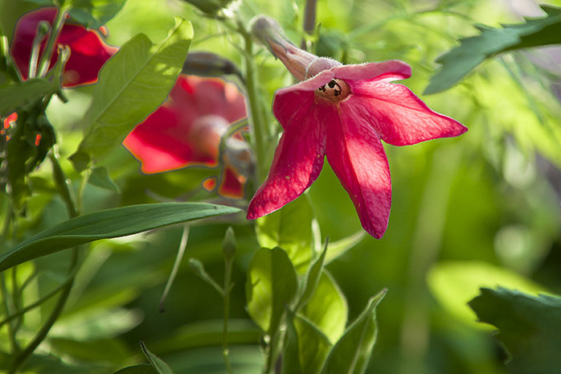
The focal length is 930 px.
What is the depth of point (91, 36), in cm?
22.1
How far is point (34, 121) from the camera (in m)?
0.187
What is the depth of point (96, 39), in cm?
22.2
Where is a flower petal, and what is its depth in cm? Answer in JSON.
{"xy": [361, 168], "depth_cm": 18.5}
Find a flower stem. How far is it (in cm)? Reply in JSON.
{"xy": [255, 104], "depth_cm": 20.0}
